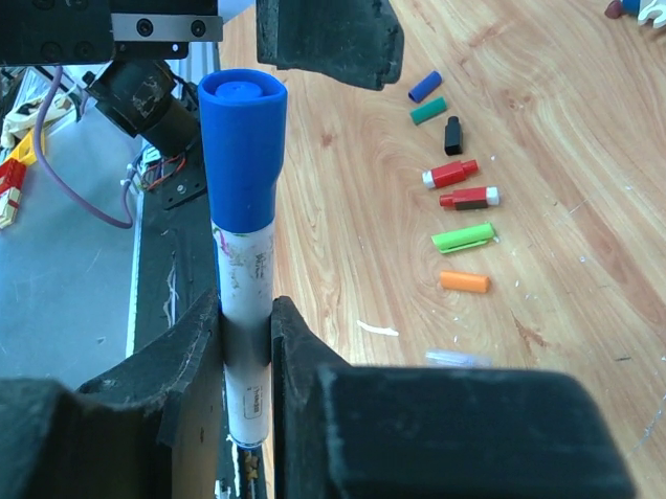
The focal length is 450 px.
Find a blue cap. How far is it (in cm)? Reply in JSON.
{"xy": [242, 94], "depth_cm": 8.5}
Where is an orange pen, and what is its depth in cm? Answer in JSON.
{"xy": [464, 281], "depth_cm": 30.9}
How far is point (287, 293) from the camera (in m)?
0.39
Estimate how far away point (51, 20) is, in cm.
14.3
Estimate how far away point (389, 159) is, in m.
0.40
